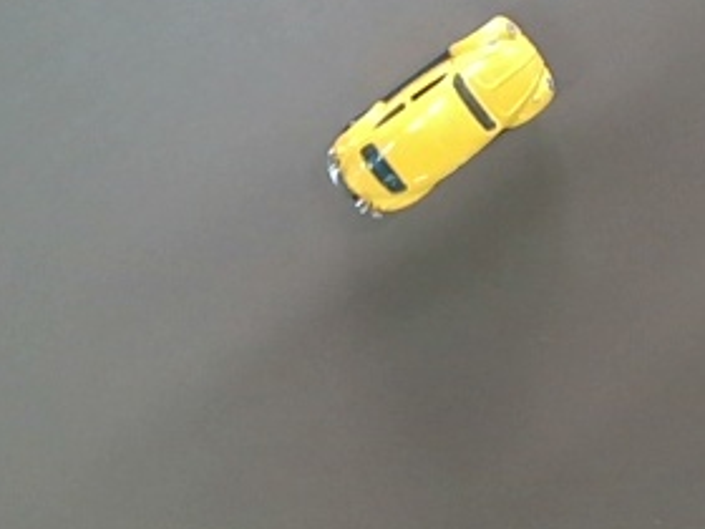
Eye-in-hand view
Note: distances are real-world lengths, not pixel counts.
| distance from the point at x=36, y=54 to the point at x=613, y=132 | 269 millimeters |
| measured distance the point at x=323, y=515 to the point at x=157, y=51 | 244 millimeters |
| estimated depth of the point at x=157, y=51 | 452 millimeters |
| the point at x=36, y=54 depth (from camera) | 454 millimeters |
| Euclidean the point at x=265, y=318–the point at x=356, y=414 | 67 millimeters |
